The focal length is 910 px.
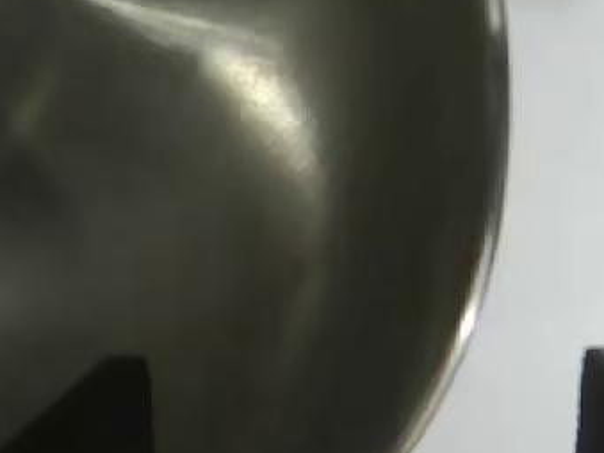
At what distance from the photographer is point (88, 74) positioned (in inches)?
8.54

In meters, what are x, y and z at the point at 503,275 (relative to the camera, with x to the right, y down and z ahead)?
(0.048, 0.012, 0.217)

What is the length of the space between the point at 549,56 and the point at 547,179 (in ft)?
0.093

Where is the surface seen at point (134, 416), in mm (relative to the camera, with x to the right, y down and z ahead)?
(-20, 23, 114)

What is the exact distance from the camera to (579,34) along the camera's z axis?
0.633 ft

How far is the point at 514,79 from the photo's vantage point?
0.655 feet

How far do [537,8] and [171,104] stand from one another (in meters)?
0.086

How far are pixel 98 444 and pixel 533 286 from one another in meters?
0.139

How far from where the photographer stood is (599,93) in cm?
19.7

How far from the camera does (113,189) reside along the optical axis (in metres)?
0.223

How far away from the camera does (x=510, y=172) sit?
207 mm

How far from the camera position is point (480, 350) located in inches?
8.88

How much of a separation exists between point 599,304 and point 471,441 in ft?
0.164

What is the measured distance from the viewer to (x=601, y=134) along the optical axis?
0.200 m

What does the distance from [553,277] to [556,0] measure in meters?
0.065

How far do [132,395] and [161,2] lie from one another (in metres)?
0.119

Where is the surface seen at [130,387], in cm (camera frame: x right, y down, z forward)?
(-2.0, 1.9, 11.2)

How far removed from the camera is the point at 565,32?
19.3 cm
